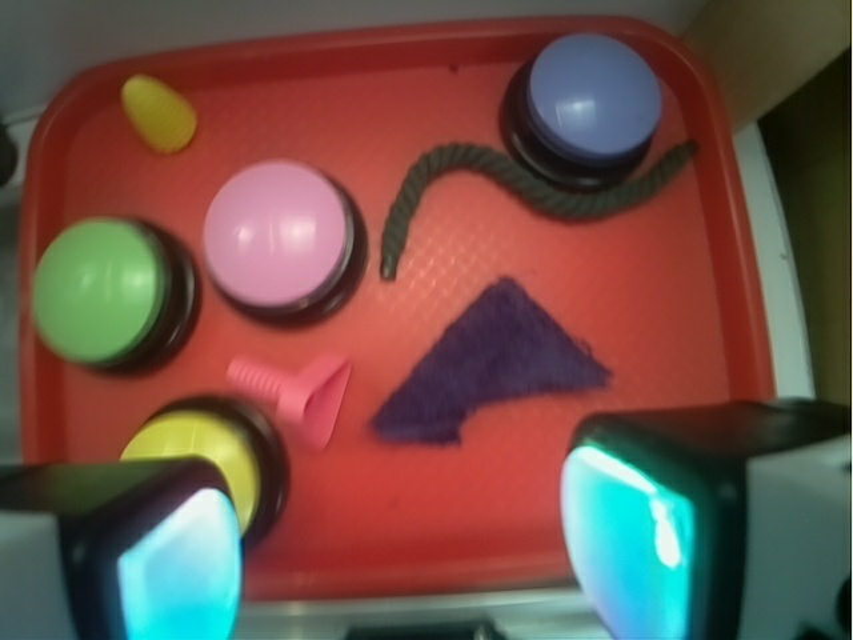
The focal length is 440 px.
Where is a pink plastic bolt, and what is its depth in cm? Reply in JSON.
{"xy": [296, 392], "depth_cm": 19.7}
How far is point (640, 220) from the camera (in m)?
0.250
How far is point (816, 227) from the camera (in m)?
0.242
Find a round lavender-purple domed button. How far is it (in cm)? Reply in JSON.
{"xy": [593, 92], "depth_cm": 21.9}
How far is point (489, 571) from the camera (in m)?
0.220
